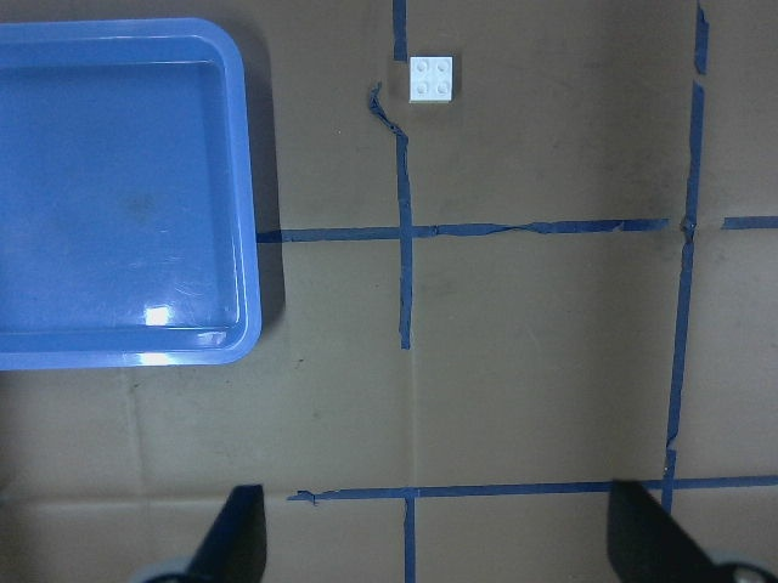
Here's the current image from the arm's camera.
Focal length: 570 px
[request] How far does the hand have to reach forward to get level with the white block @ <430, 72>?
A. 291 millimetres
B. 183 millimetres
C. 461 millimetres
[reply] A.
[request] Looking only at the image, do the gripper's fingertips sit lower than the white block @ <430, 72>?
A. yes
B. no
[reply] A.
